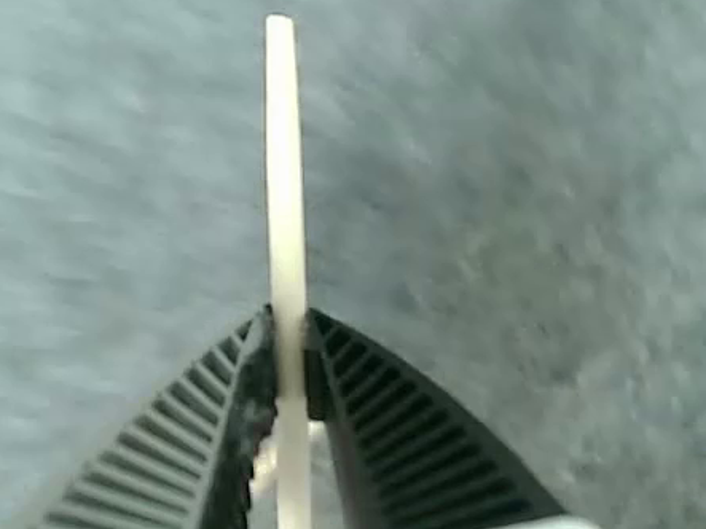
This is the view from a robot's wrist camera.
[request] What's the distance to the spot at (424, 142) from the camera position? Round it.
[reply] 16 centimetres
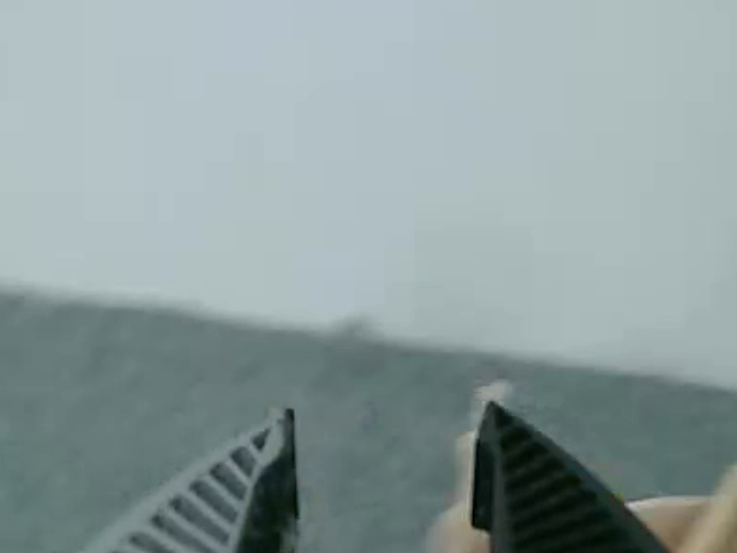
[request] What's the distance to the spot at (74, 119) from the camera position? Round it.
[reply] 42 centimetres
